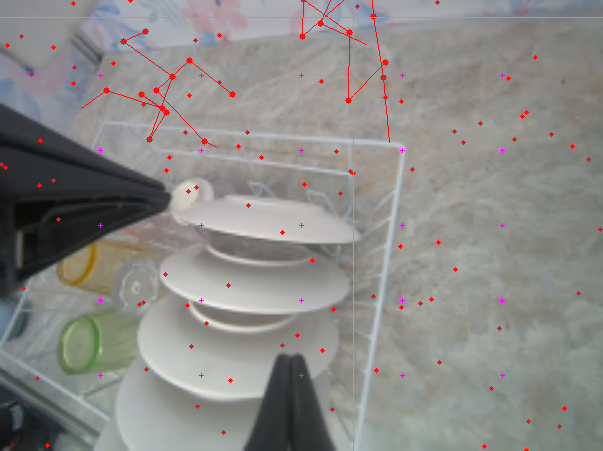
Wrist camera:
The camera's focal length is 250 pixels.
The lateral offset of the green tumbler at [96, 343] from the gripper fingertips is 21.7 centimeters to the left.
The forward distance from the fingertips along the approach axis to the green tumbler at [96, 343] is 14.2 centimeters.
